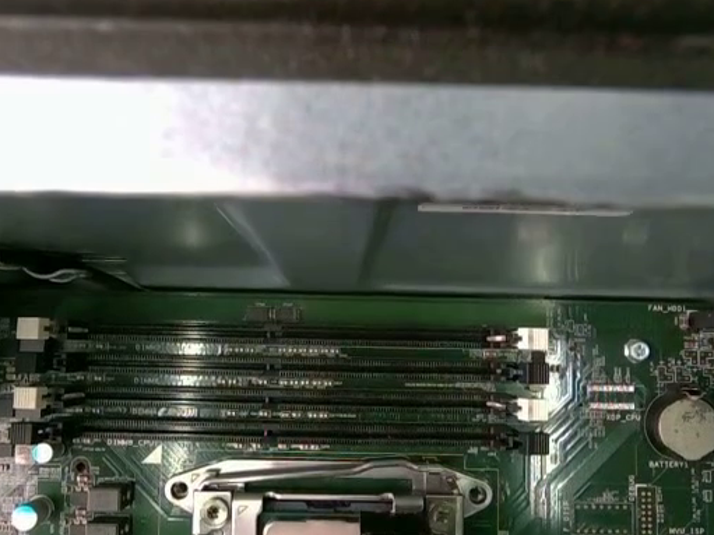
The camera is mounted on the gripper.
(1) Can you estimate how far the spot @ column 323, row 488 is from the round coin battery @ column 682, row 425 (centimeters)? Answer in JSON.
Solution: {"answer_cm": 11}
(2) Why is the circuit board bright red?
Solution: It isn't red; it's green.
(3) How far does pixel column 74, row 482 lie from the point of view of this shot (centimeters)? Answer in JSON.
Solution: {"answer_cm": 17}
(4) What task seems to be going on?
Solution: Working on a computer motherboard, perhaps installing memory.
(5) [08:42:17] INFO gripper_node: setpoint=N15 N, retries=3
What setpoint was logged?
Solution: N15 N
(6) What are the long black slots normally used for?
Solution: They hold a computer's memory modules.
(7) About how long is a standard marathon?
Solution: About 42.2 kilometres.
